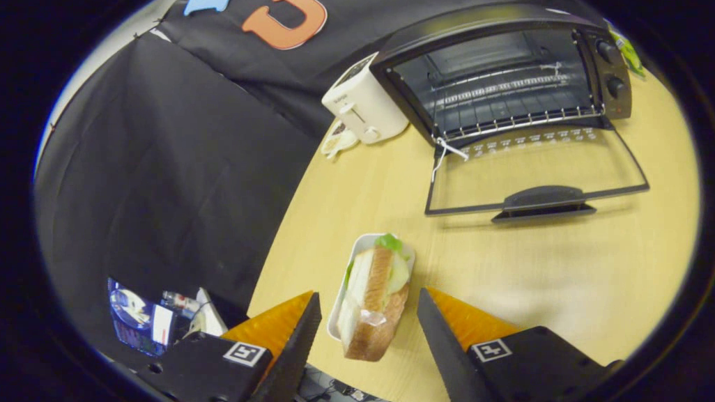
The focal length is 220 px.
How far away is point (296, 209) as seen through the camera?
53.5 cm

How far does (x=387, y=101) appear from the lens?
0.35m

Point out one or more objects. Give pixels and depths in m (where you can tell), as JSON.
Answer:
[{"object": "wooden table", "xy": [579, 264]}, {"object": "white pop-up toaster", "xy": [363, 104], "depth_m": 0.353}, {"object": "black toaster oven", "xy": [509, 68]}, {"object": "small white tray", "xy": [336, 317]}, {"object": "sandwich", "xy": [373, 299], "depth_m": 0.141}, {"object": "handle", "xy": [544, 201], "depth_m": 0.171}]

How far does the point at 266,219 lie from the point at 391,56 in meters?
0.78

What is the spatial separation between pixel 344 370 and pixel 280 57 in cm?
91.0

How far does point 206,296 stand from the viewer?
2.260ft

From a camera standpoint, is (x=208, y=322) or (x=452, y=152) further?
(x=208, y=322)

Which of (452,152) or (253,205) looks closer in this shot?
(452,152)

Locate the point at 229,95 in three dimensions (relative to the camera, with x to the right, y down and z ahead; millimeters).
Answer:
(-500, -467, 665)

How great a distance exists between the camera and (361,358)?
12.0 centimetres

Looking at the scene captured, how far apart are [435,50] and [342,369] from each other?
0.44 metres

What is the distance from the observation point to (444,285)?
0.21 metres

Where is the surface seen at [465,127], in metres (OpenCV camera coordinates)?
(0.157, -0.127, 0.287)

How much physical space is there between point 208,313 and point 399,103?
0.92 meters

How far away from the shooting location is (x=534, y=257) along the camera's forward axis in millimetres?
158

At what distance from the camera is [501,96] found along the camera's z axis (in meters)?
0.27

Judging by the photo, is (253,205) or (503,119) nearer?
(503,119)

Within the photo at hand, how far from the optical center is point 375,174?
16.12 inches
